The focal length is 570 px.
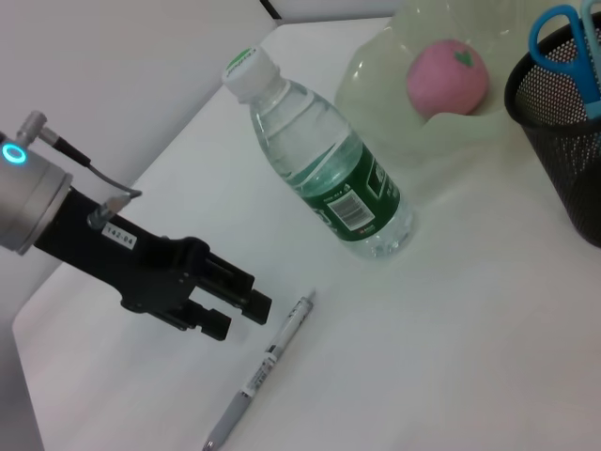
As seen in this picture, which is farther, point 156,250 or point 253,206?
point 253,206

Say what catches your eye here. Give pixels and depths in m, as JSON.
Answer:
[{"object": "pen", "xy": [268, 361], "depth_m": 0.426}, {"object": "pink peach", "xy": [448, 77], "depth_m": 0.445}]

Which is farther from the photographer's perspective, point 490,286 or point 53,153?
point 53,153

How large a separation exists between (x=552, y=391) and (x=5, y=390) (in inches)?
31.46

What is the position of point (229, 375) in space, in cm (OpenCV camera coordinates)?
(-6.1, 11.8, 45.3)

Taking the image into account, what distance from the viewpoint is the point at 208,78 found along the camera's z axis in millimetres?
897

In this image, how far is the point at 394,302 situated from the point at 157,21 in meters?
0.627

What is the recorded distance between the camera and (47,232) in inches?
14.27

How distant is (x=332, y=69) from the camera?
0.696 meters

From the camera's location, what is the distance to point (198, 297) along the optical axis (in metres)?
0.554

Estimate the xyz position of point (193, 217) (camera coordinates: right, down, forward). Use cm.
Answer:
(-13.4, -1.1, 67.3)

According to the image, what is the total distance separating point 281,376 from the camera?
1.368 feet

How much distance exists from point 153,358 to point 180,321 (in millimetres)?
126

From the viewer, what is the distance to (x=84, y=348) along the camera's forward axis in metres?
0.632

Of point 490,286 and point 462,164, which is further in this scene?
point 462,164

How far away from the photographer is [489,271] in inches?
14.31

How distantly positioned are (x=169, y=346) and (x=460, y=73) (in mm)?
350

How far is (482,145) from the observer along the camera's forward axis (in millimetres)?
443
